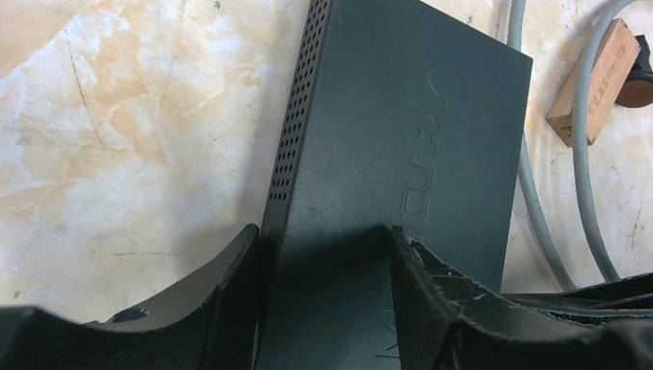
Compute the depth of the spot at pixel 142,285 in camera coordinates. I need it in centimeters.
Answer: about 13.9 centimeters
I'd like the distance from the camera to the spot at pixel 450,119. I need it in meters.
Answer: about 0.160 meters
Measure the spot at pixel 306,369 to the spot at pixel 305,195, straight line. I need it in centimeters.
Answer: about 5.8 centimeters
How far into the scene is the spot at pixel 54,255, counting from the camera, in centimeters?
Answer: about 12.9 centimeters
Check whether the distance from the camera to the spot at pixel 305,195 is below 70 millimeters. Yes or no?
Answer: no
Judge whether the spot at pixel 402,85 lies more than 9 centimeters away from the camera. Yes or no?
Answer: yes
